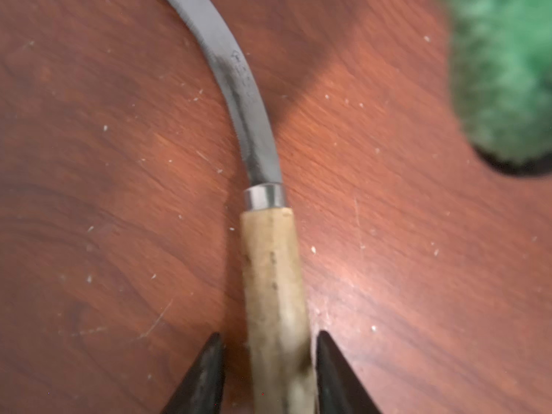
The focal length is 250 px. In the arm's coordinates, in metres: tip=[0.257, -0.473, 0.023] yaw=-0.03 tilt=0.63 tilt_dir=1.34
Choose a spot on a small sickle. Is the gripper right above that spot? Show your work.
Small sickle: at (270, 262)
Where the gripper would land: (271, 340)
Error right in the image ~ -0.003 m
Error up in the image ~ 0.028 m
Image right, in the arm's axes = (cos(yaw), sin(yaw)) = (cos(-0.03), sin(-0.03)) = (1.000, -0.030)
Image up, in the arm's axes = (-sin(yaw), cos(yaw)) = (0.030, 1.000)
Move = error right * image right + error up * image up = -0.003 * (1.000, -0.030) + 0.028 * (0.030, 1.000) = (-0.002, 0.028) m
Goal = tip + move = (0.257, -0.473) + (-0.002, 0.028) = (0.255, -0.445) m
Length of the move = sqrt((-0.002)**2 + 0.028**2) = 0.028 m
Lined up (within 0.02 m)? 0.028 >= 0.02, so no
